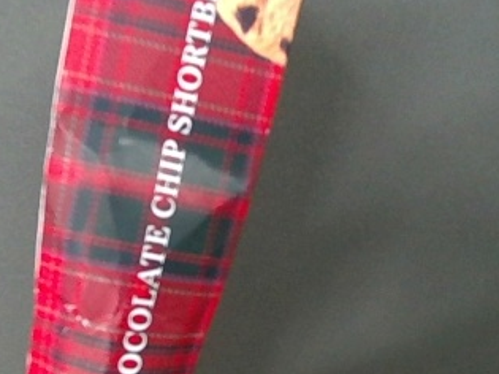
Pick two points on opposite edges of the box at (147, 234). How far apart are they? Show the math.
Real span ~ 3.7 cm
Endpoints: (40, 215), (233, 250)
Apparent span = sqrt((233 - 40)**2 + (250 - 215)**2) = 196 px
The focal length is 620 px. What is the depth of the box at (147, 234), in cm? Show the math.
Distance from the camera = focal length * real span / apparent span = 620 * 3.7 / 196 = 11.7 cm
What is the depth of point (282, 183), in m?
0.197
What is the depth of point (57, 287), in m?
0.116
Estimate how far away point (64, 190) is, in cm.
11.3
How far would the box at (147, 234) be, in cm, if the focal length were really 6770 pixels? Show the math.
Distance from the camera = focal length * real span / apparent span = 6770 * 3.7 / 196 = 127.8 cm
